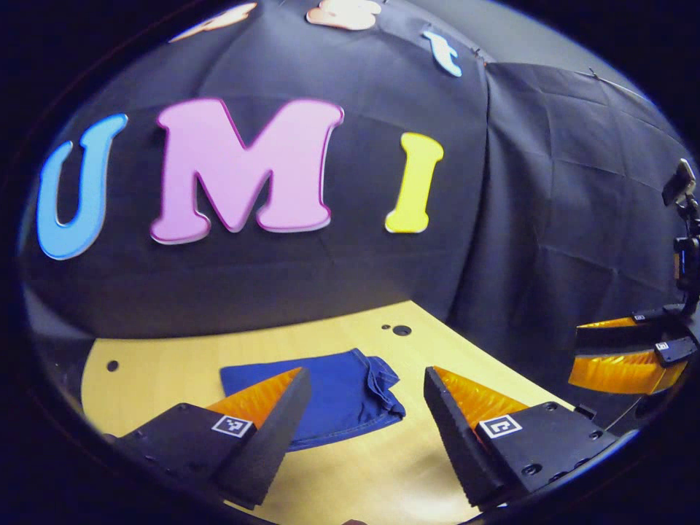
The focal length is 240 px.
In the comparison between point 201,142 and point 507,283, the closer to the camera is point 201,142.
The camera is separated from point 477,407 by 6.5 cm.
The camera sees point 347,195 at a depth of 44.6 cm.
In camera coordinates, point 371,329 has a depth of 56.5 cm.
